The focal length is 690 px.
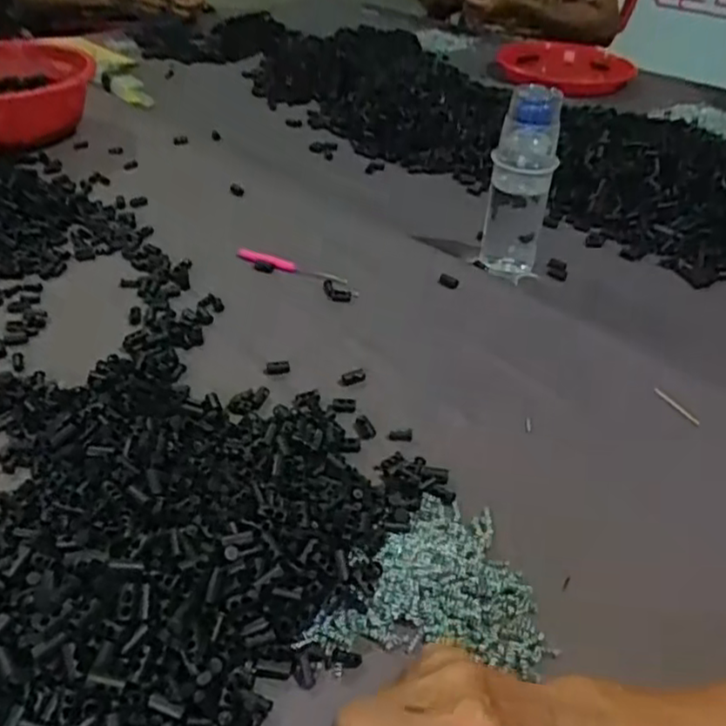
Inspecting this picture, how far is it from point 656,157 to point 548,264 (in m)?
0.239

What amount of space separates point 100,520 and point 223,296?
28.8 cm

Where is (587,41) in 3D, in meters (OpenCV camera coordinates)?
(0.391, -0.561, 1.201)

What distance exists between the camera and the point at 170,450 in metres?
0.451

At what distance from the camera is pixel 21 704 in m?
0.325

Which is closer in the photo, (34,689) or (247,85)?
(34,689)

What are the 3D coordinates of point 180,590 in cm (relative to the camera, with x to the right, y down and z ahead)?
(-9.5, 11.8, 35.7)

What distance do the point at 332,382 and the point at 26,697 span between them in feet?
1.004

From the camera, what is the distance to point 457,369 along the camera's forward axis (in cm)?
59.5

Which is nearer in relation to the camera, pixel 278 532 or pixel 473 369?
pixel 278 532

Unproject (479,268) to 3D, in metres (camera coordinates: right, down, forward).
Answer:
(0.123, -0.100, 0.731)

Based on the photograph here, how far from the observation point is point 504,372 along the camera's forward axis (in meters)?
0.597

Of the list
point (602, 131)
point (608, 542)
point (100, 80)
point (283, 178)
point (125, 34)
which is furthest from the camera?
point (125, 34)

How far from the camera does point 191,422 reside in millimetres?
492

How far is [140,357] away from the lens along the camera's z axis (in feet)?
1.814

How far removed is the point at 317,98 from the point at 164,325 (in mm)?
647

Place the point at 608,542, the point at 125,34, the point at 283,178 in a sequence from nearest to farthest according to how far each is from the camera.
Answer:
the point at 608,542 → the point at 283,178 → the point at 125,34

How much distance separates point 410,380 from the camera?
58.3 centimetres

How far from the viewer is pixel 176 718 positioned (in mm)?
336

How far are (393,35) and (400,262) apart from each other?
0.828m

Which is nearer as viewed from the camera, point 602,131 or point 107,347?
point 107,347

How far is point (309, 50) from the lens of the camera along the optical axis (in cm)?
116.3

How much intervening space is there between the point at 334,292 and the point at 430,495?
0.259 m
